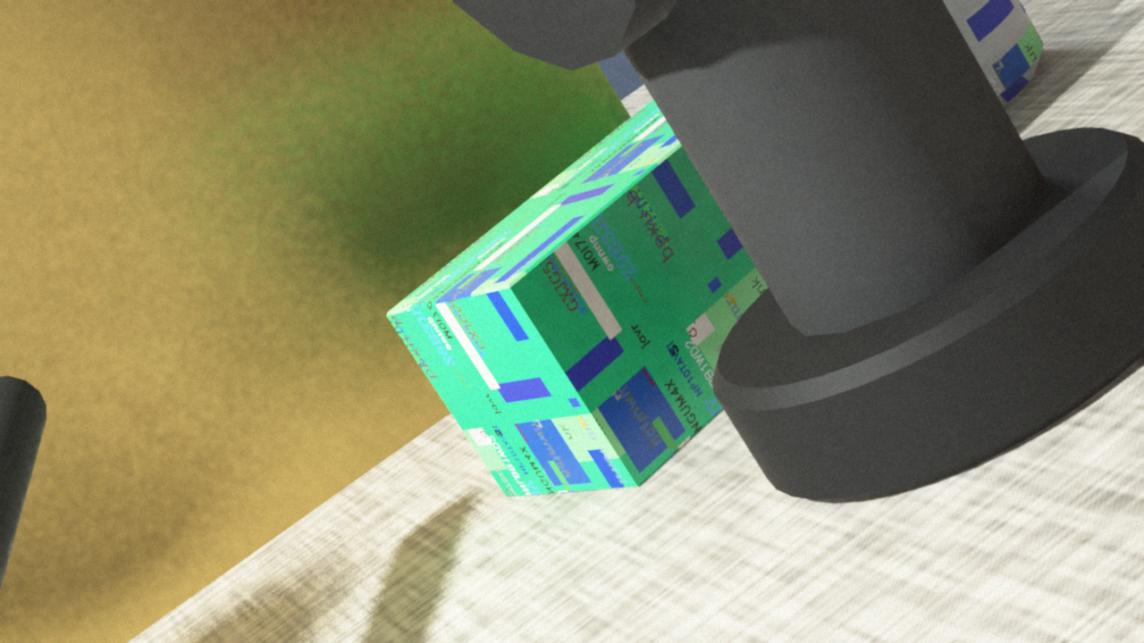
Prompt: How far away does point [835, 415] sit from the point where this was shot?
Response: About 0.539 m

Prompt: How far is point [336, 176] from me, looking through this camera?
Response: About 0.827 m

Prompt: Who is nearer to the camera, point [426, 392] or point [469, 323]?
Response: Point [469, 323]

Prompt: Work out how far point [436, 279] is from the camera's viewpoint.
Response: About 0.701 m

Prompt: Next: point [463, 236] or point [837, 304], which is closer to the camera?
Response: Point [837, 304]

Prompt: dist point [835, 415] to point [463, 236]?
Response: About 0.325 m

Prompt: If I drew a straight line from point [469, 323] to point [426, 392], how long would it be?
Response: About 0.180 m

